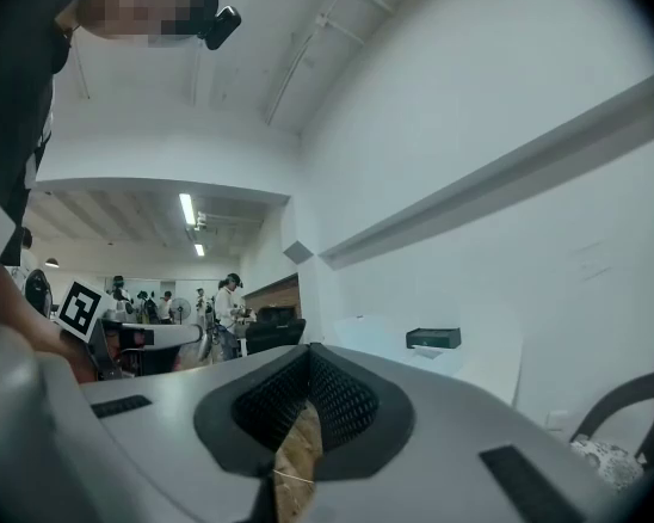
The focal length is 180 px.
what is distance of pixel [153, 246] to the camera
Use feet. 14.7 feet
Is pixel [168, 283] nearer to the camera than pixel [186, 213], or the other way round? Pixel [186, 213]
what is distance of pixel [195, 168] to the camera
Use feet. 4.2 feet
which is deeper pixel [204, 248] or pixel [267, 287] Pixel [204, 248]
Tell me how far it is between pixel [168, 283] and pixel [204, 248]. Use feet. 5.6 feet
